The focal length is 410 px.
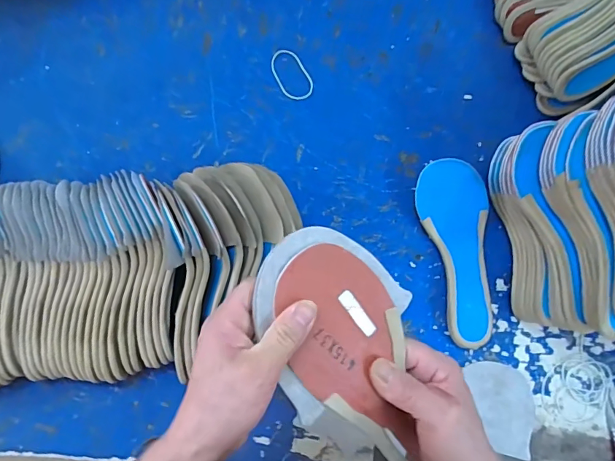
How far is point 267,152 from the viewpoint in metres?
0.57

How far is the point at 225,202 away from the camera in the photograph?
47.2 cm

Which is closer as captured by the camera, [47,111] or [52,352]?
[52,352]

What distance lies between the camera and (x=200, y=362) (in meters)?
0.26

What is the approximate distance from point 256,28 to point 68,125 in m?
0.31

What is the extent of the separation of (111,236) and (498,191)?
0.48 meters

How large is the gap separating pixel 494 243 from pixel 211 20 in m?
0.52

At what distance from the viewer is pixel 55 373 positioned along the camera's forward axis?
46.6cm

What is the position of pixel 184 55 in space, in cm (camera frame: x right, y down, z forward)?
(-18.1, -25.7, 59.6)

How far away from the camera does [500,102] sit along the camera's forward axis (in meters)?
0.59

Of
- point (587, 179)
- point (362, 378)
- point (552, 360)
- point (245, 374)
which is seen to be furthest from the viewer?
point (552, 360)

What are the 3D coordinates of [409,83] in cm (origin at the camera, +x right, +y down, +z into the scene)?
(14.5, -21.0, 59.3)

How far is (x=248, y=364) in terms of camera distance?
24.7cm

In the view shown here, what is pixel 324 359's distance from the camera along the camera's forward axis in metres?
0.28

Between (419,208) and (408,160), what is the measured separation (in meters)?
0.08

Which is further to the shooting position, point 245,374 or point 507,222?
point 507,222

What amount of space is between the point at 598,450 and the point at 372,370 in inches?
15.77

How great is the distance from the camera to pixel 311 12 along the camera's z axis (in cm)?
61.8

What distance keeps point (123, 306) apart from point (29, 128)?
31.8cm

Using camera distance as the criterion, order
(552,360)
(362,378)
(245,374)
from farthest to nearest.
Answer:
(552,360), (362,378), (245,374)

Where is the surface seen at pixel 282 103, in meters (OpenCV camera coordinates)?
(-0.036, -0.180, 0.583)

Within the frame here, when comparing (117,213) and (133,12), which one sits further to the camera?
(133,12)

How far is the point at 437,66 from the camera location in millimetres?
602
